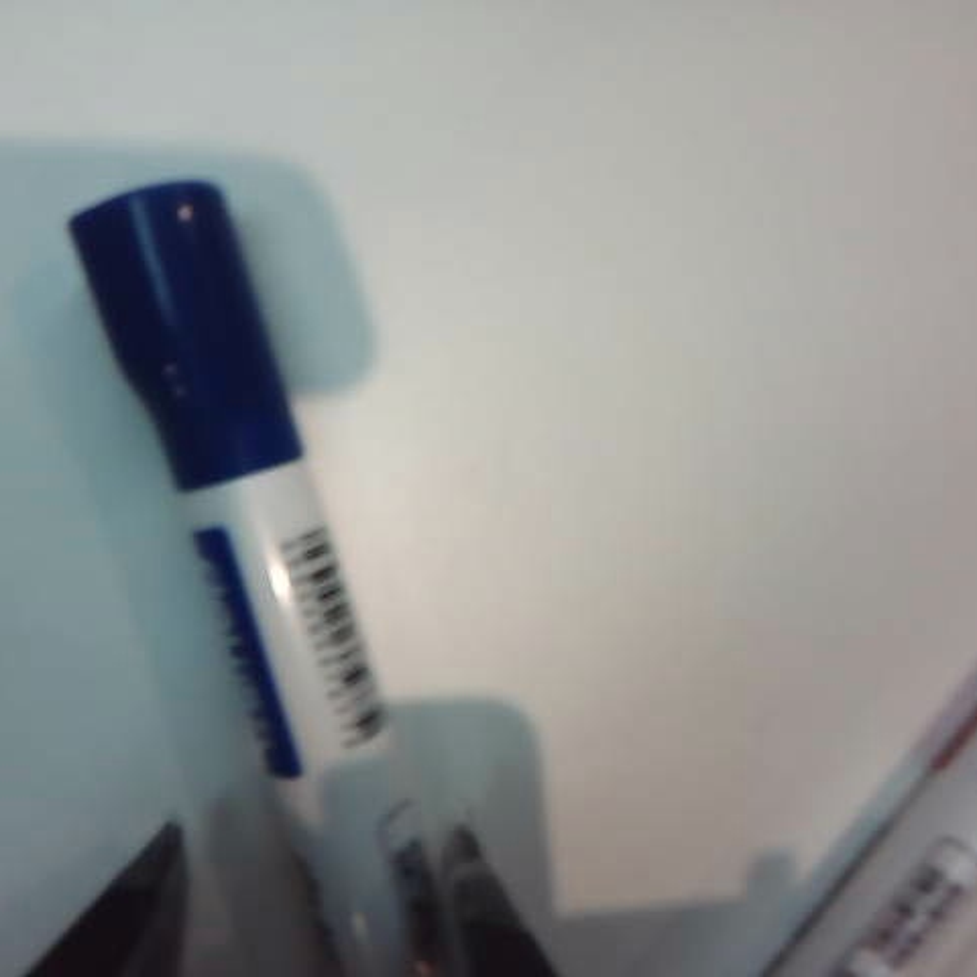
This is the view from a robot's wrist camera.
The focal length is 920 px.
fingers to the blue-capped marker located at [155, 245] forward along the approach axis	2.9 cm.
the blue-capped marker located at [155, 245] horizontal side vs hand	Left.
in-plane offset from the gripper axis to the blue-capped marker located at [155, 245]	1.6 cm left, then 5.6 cm up.
